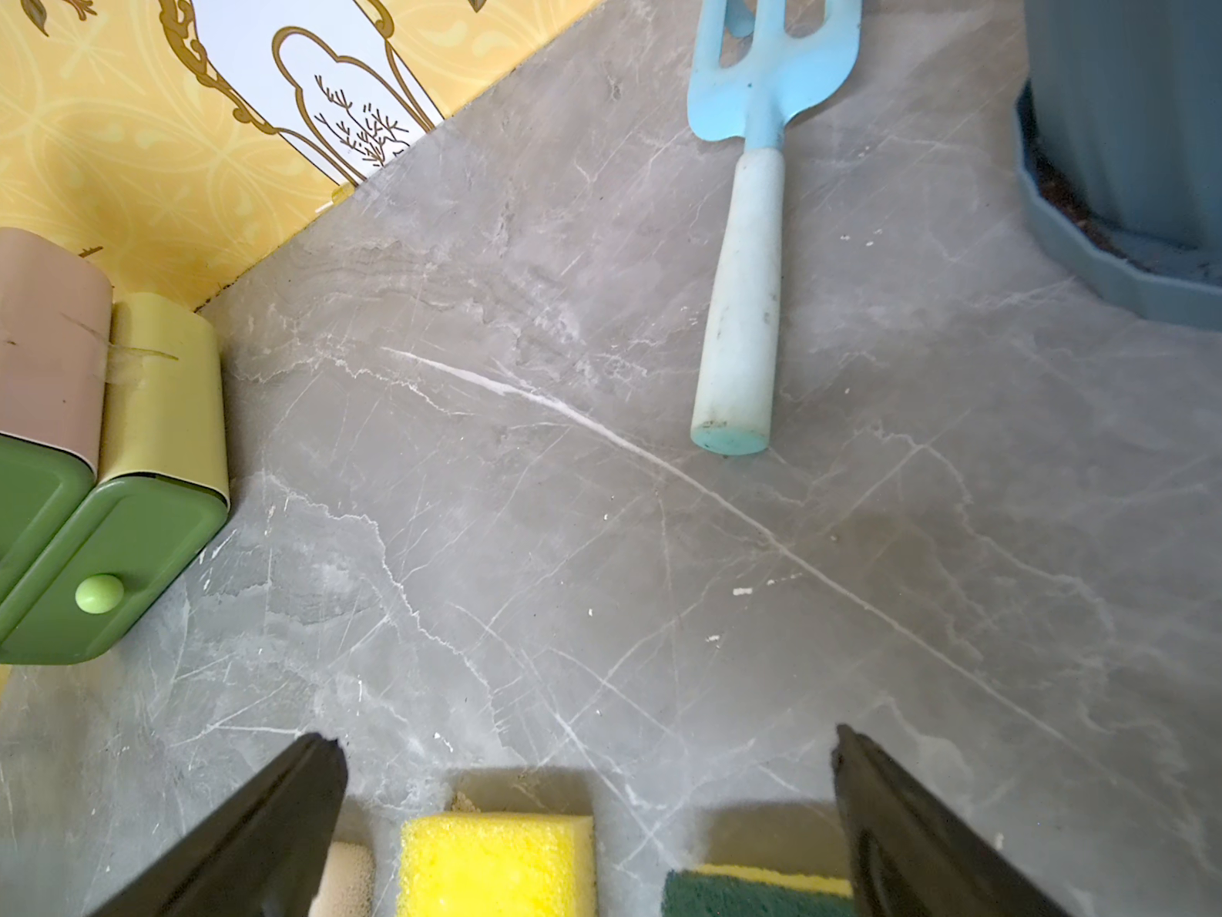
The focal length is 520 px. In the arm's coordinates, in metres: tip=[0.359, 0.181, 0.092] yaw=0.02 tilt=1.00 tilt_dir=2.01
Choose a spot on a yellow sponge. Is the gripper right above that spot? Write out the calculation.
Yellow sponge: at (495, 868)
Spot straight below the gripper: (723, 743)
Gap right in the picture ≈ -0.074 m
Gap up in the picture ≈ -0.037 m
Picture right, in the arm's axes = (cos(yaw), sin(yaw)) = (cos(0.02), sin(0.02)) = (1.000, 0.020)
Picture up, in the arm's axes = (-sin(yaw), cos(yaw)) = (-0.020, 1.000)
Move = gap right × picture right + gap up × picture up = -0.074 × (1.000, 0.020) + (-0.037) × (-0.020, 1.000) = (-0.073, -0.038) m
Target = tip + move = (0.359, 0.181) + (-0.073, -0.038) = (0.286, 0.143) m
Distance to move = √((-0.073)² + (-0.038)²) = 0.082 m
Lined up (within 0.02 m)? 0.082 ≥ 0.02, so no
